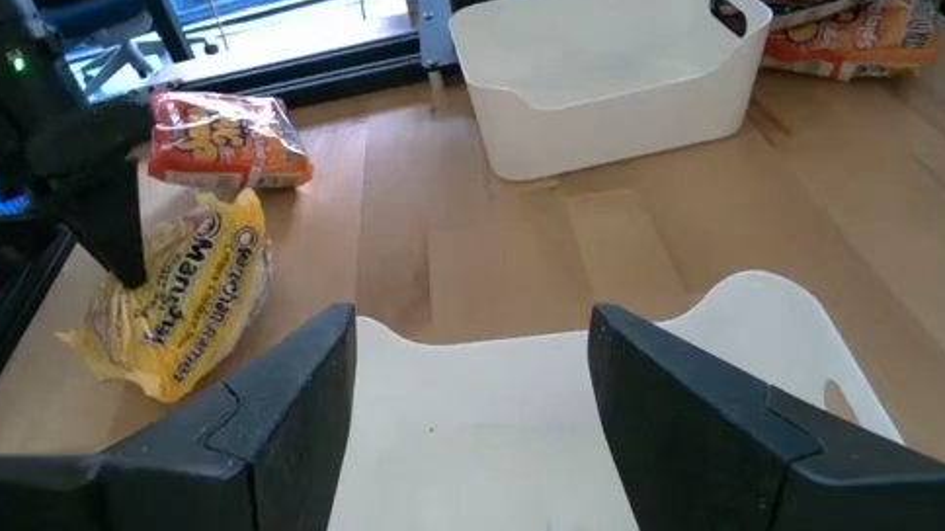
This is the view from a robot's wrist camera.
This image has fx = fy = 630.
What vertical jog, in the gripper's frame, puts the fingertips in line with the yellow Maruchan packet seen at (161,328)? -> down: 12.1 centimeters
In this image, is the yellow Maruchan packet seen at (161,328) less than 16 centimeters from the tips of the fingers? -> no
